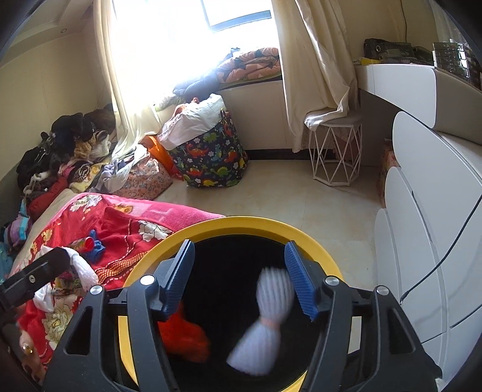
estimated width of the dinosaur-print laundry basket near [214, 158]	49.6 centimeters
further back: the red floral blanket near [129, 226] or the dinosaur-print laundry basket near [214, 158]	the dinosaur-print laundry basket
